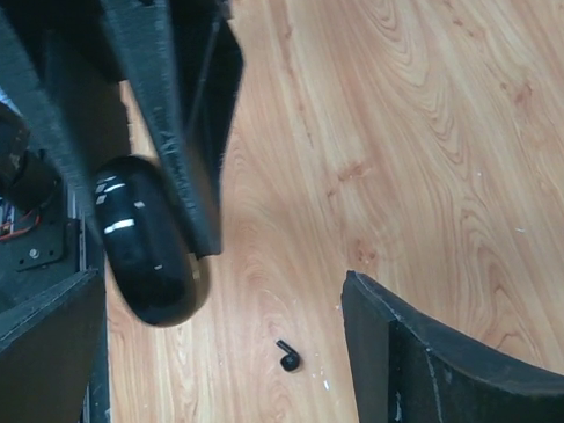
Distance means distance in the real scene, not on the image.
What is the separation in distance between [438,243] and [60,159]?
0.387 meters

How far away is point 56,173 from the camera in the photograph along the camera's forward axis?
58.1cm

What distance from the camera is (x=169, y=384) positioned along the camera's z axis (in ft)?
1.524

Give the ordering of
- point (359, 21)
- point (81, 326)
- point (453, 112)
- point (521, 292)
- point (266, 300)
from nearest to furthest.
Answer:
point (81, 326)
point (521, 292)
point (266, 300)
point (453, 112)
point (359, 21)

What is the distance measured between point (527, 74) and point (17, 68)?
509 mm

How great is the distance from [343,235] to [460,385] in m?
0.424

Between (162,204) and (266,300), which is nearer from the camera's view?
(162,204)

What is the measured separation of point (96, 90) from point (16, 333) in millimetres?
102

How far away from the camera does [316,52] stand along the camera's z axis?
592mm

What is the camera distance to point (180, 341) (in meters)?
0.480

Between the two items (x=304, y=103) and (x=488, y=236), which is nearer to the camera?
(x=488, y=236)

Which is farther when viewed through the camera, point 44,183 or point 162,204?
point 44,183

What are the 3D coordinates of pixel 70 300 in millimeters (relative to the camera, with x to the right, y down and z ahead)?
(-53, 22, 119)

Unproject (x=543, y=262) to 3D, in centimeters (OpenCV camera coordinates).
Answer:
(22.2, 4.4, 44.3)

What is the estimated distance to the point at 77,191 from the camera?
0.149 metres

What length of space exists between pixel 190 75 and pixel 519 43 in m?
0.486

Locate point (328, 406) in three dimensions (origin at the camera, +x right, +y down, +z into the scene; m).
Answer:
(0.039, 0.168, 0.428)

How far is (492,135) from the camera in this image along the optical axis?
502 mm

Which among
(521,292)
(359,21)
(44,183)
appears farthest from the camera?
(359,21)

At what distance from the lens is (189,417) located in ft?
1.469

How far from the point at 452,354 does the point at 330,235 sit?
16.14 inches

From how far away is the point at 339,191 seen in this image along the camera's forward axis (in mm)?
511

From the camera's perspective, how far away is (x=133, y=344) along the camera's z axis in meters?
0.489
